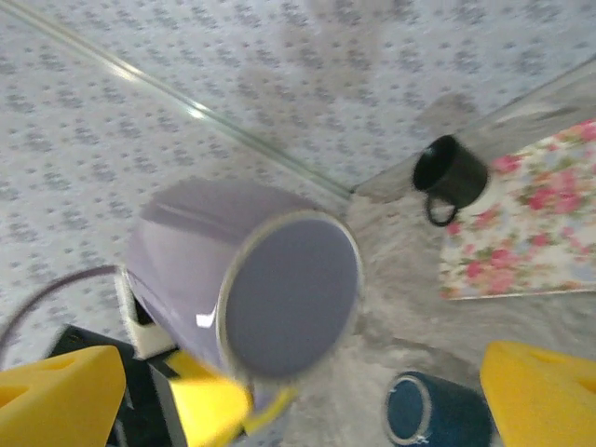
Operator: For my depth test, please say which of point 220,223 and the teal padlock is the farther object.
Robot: not in this picture
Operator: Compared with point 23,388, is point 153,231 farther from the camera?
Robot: yes
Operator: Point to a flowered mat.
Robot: 521,223
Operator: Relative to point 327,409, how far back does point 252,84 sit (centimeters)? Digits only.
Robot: 10.6
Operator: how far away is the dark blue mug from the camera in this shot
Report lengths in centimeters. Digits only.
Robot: 36.2
